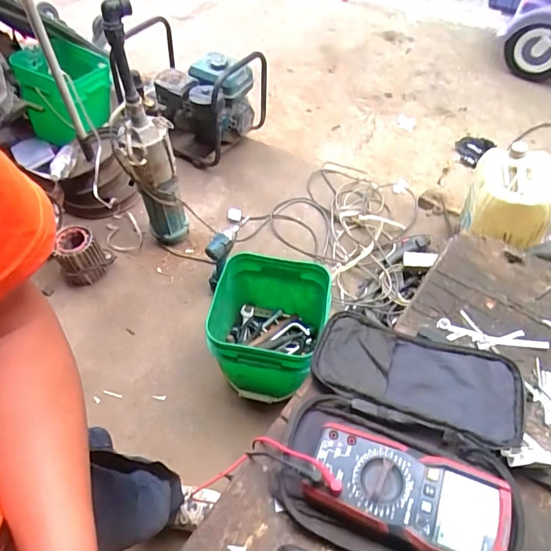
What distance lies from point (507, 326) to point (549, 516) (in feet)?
0.631

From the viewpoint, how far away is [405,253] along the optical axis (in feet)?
4.343

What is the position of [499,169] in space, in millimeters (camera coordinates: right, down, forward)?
(545, -259, 1077)

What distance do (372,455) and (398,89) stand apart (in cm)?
184.2

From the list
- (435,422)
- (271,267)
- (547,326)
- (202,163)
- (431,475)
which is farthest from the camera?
(202,163)

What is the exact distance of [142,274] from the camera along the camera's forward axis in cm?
140.2

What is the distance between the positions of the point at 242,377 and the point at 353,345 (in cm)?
69.7

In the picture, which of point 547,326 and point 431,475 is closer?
point 431,475

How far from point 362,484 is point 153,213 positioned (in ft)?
3.460

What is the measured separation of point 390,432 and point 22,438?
327 mm

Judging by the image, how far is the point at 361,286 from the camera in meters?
1.355

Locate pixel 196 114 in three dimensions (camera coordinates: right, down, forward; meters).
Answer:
(-0.246, -0.499, 1.372)

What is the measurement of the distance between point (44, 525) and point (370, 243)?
1.232 metres

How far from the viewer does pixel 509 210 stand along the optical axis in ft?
3.511

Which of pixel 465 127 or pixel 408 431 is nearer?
pixel 408 431

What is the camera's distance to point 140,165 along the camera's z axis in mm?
1087

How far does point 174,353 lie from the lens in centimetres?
128.9

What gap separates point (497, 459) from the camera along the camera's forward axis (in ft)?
1.382

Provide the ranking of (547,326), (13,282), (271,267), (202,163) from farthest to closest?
(202,163) → (271,267) → (547,326) → (13,282)

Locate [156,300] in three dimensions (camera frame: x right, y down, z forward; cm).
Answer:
(-36.7, 7.9, 137.2)

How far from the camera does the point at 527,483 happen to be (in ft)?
1.385

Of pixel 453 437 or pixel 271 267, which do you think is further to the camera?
pixel 271 267

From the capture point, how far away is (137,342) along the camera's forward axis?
4.271ft
